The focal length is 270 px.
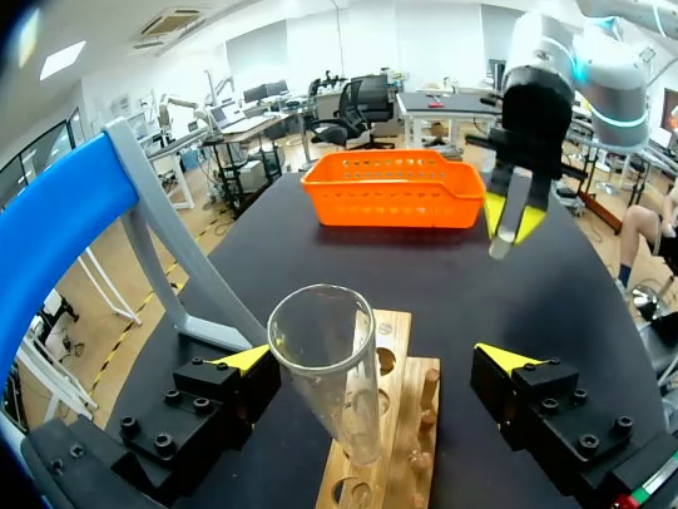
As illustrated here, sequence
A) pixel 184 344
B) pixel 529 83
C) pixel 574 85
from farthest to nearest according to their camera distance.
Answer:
1. pixel 184 344
2. pixel 574 85
3. pixel 529 83

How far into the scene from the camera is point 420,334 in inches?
10.59

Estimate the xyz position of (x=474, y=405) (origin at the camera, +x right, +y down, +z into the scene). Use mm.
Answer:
(119, 141, 192)

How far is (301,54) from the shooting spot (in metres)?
4.17

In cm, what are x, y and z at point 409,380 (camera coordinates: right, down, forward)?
(6.0, 11.4, 21.5)

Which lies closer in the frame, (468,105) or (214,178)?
(468,105)

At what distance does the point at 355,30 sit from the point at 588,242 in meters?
5.28

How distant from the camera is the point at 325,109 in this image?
334.1 centimetres

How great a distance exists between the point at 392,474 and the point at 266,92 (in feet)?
19.77

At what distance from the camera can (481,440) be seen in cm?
16.4

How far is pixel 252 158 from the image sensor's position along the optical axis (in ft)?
8.80

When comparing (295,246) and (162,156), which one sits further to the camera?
(162,156)

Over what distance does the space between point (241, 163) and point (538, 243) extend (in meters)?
2.71

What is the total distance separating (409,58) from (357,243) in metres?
5.01

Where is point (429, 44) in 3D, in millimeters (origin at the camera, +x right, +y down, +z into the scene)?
(1477, -3812, 3486)

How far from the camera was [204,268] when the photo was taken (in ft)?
0.69

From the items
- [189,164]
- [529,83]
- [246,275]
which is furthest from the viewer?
[189,164]

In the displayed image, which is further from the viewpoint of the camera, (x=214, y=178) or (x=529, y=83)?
(x=214, y=178)

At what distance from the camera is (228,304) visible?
0.23m

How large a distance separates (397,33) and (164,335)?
5.32 meters

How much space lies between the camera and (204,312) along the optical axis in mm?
342

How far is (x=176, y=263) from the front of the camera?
1.89 meters

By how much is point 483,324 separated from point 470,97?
8.301 ft
